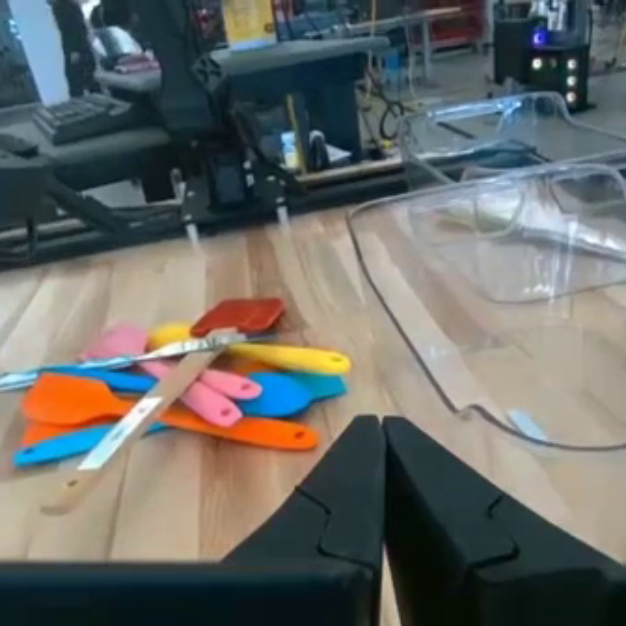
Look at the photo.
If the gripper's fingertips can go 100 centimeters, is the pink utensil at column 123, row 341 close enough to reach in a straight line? Yes
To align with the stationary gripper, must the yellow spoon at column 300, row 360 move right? Yes
